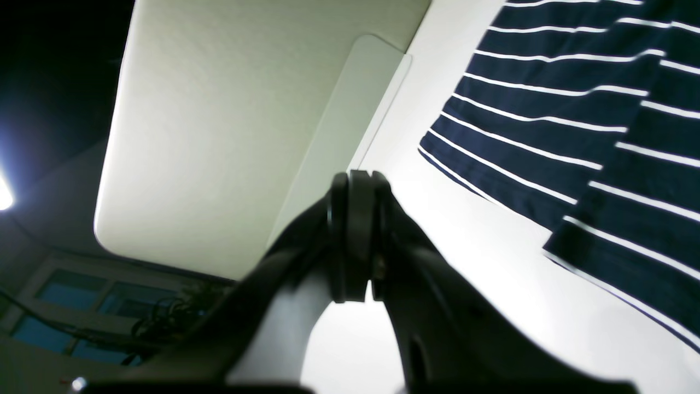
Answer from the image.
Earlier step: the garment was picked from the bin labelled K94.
**Question:** Tell me if pixel 337,97 is farther away than pixel 596,108.
**Answer:** yes

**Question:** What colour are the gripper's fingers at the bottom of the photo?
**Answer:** Black

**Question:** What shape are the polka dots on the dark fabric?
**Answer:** No polka dots; it has stripes

**Question:** Check whether the T-shirt at 573,137 lies at a greater depth than pixel 414,71.
**Answer:** no

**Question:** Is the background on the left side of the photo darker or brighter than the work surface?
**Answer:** Darker

**Question:** depth of pixel 149,23
No need to be exact.
**Answer:** Looks like 52 cm.

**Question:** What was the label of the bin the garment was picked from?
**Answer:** K94

